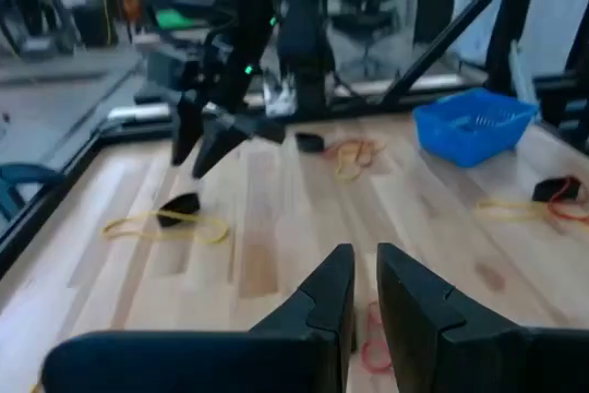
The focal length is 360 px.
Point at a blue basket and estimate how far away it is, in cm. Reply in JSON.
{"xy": [484, 131], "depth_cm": 46.3}
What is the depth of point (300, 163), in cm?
52.0
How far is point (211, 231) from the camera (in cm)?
40.0
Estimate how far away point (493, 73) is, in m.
0.653
